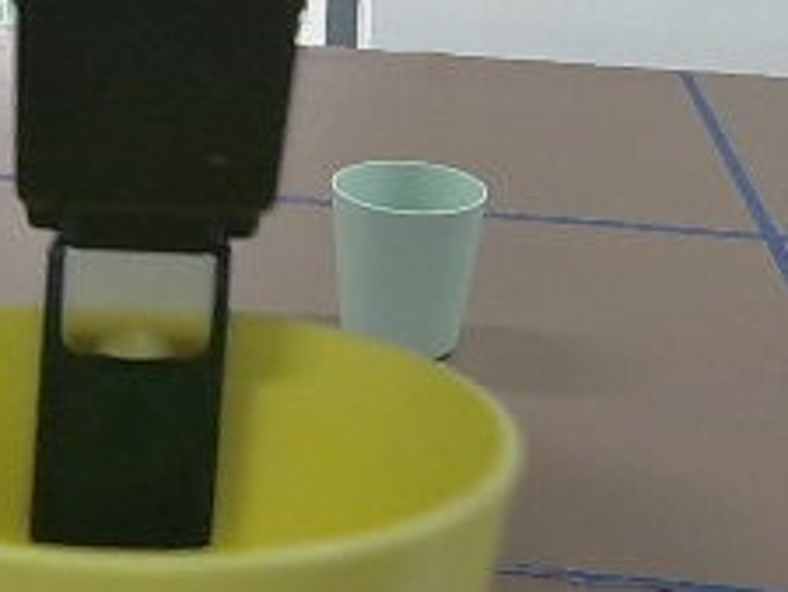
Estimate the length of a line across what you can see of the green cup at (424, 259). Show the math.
Real span: about 6.6 cm
Opposite edges: (337, 259), (474, 259)
Span in the image = 474 - 337 = 137 px
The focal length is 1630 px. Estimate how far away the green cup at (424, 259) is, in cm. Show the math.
Depth = focal length * real span / span in the image = 1630 * 6.6 / 137 = 78.5 cm
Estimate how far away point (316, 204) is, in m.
1.00
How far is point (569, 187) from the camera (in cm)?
106.2
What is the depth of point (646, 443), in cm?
72.6
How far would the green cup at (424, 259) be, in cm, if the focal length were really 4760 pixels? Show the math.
Depth = focal length * real span / span in the image = 4760 * 6.6 / 137 = 229.3 cm
